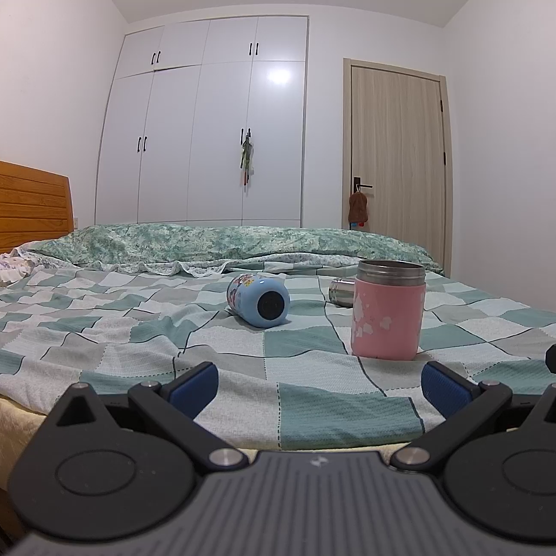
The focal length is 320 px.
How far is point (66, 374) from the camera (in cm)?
23.4
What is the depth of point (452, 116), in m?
2.291
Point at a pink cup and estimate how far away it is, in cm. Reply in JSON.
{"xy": [389, 288], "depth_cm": 32.5}
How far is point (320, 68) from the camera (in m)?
2.109
